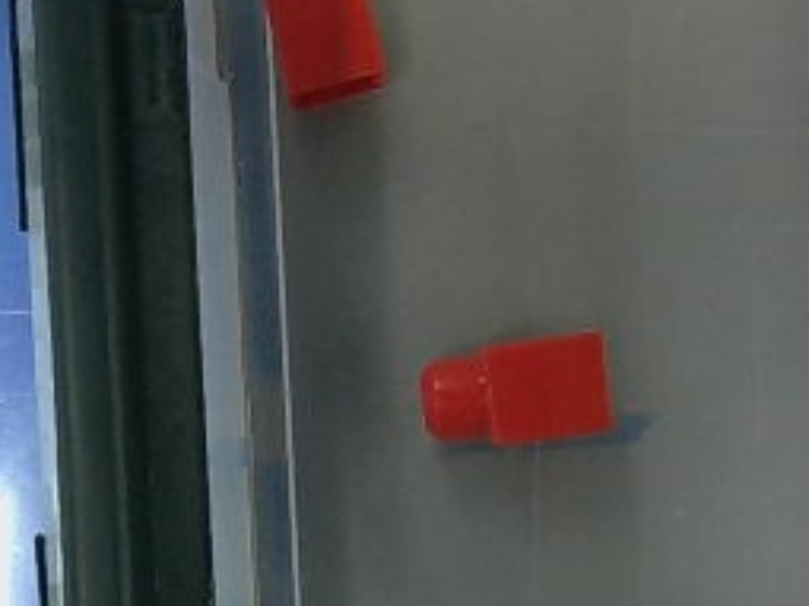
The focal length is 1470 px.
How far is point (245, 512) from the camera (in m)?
0.486
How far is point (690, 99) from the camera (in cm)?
48.6
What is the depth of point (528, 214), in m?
0.487
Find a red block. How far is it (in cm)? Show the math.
Pixel: (540, 388)
Endpoints: (422, 405), (608, 382)
Span in pixels = √((608 - 422)² + (405 - 382)²) = 187 px
Real span ≈ 5.8 cm
Depth = focal length × real span / span in pixels = 1470 × 5.8 / 187 = 45.6 cm
